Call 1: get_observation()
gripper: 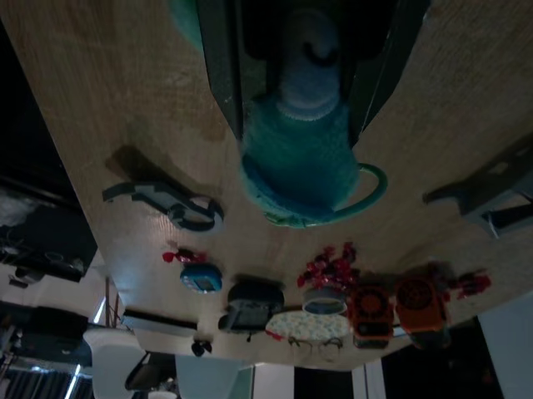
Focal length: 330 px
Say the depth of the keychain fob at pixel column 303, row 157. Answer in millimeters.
The depth is 68 mm.
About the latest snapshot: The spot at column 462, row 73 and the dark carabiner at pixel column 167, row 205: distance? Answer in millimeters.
About 292 mm.
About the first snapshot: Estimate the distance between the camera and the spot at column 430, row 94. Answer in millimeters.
Maybe 243 mm.
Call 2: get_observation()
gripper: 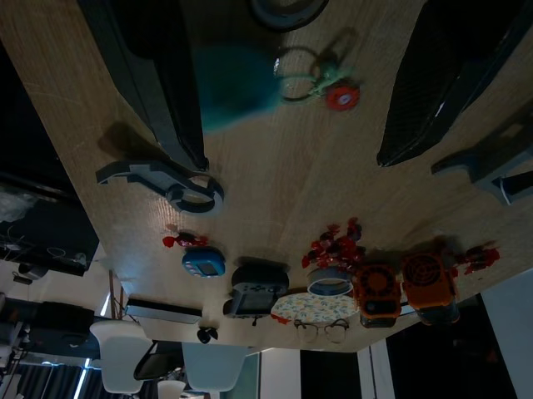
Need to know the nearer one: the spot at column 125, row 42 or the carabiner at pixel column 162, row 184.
The spot at column 125, row 42 is nearer the lens.
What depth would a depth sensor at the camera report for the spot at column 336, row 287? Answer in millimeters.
That's 565 mm.
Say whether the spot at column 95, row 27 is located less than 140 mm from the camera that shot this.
yes
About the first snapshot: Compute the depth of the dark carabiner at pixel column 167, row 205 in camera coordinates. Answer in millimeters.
I'd estimate 359 mm.
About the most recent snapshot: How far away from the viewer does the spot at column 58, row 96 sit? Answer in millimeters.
261 mm or so.
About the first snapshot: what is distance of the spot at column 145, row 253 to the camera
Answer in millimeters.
Roughly 466 mm.
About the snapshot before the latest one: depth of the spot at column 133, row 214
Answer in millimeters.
I'd estimate 384 mm.
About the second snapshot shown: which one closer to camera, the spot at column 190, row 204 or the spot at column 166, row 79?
The spot at column 166, row 79, by the look of it.
